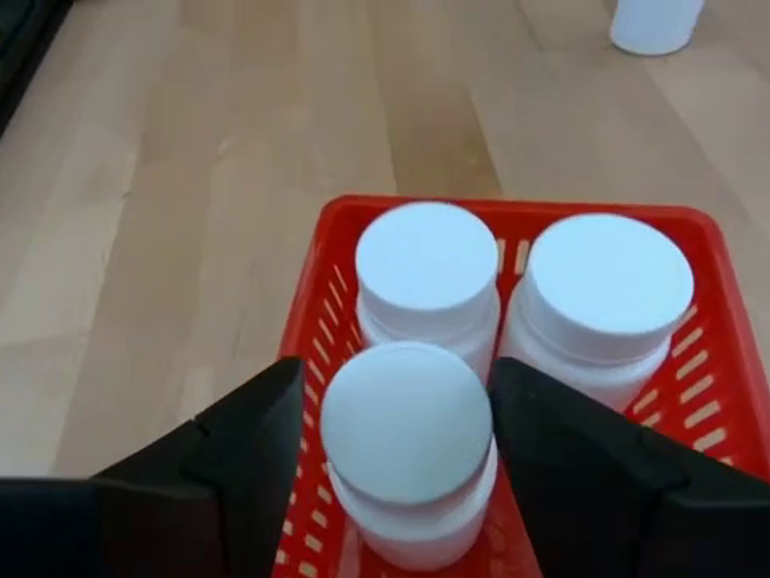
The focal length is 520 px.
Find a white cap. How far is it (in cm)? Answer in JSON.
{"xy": [405, 403], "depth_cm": 11.1}
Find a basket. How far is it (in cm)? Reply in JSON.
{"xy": [705, 403], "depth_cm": 13.3}
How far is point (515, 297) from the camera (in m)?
0.138
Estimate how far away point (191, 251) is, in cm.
24.8
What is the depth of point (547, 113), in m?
0.269
